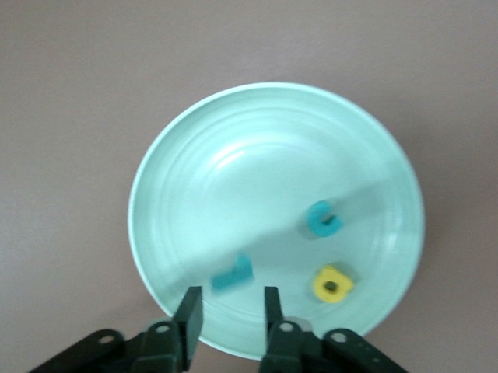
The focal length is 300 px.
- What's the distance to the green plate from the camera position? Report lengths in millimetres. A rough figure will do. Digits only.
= 217
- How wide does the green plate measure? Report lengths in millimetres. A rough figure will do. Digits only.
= 195
